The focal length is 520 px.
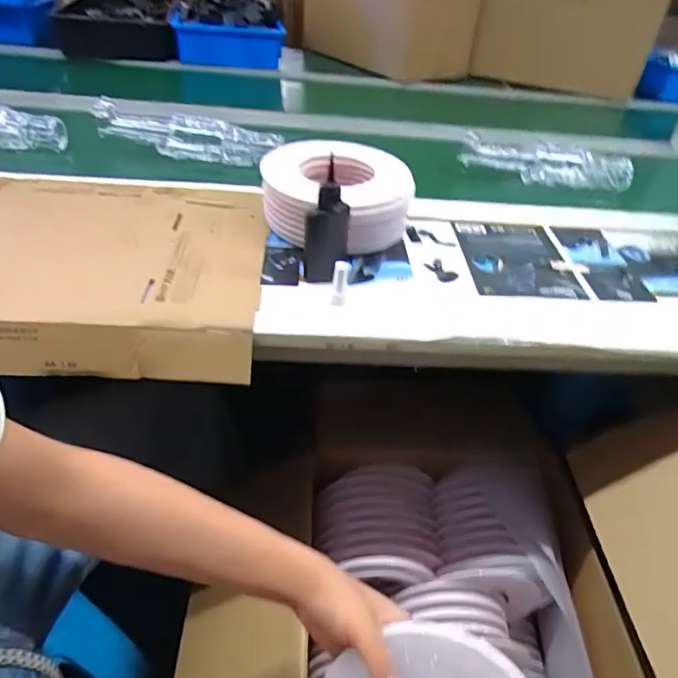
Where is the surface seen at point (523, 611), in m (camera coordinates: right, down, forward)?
(0.297, 0.438, 0.831)

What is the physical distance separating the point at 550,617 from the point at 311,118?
103.5 cm

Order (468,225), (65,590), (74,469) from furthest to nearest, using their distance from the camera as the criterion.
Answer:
(468,225), (65,590), (74,469)

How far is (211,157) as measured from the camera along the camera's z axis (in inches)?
32.65

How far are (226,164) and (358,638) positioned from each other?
718 mm

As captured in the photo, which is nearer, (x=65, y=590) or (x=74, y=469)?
(x=74, y=469)

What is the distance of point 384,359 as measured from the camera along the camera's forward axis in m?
0.58

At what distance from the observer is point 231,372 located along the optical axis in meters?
0.54

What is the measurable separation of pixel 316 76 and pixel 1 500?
51.54 inches

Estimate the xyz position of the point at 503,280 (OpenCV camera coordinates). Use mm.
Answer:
(206, -72, 644)

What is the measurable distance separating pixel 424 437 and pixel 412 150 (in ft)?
1.70

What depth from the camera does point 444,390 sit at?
0.86 m

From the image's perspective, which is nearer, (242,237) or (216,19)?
(242,237)

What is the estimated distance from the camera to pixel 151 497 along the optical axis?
446 mm

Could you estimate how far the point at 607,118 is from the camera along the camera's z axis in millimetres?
1322

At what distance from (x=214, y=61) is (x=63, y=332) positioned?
1061mm

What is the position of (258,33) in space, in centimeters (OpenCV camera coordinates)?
(-19.5, -74.2, 126.2)

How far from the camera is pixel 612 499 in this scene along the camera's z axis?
69.5 cm

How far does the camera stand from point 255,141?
83.6 centimetres

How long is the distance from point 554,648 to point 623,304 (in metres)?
0.59

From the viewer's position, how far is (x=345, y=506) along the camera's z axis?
807 mm

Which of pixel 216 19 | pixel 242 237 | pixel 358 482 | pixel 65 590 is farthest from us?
pixel 216 19

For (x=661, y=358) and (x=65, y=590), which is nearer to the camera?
(x=65, y=590)
